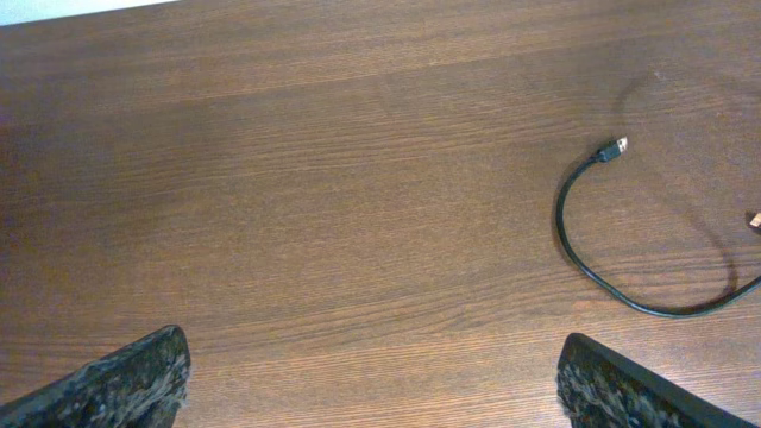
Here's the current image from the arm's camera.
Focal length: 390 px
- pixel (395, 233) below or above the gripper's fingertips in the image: above
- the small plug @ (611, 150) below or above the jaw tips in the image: above
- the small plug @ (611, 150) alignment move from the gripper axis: right: 0.224 meters, down: 0.036 meters
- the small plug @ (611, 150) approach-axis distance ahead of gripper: 0.293 meters
